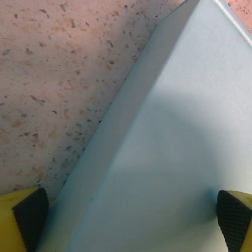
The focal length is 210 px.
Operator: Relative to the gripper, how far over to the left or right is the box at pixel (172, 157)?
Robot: The horizontal offset in the image from the tool tip to the box at pixel (172, 157) is 0.016 metres to the right.
